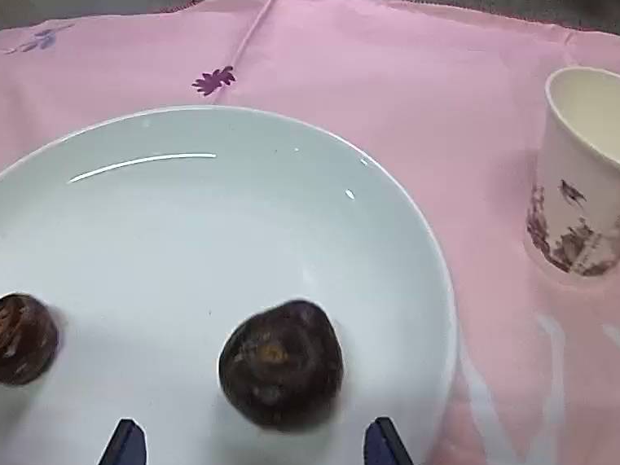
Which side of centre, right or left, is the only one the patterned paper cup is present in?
right

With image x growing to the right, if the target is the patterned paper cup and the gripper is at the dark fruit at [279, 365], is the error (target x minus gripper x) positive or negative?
positive

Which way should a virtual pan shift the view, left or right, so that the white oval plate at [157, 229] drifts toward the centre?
left

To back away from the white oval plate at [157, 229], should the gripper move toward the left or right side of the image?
right

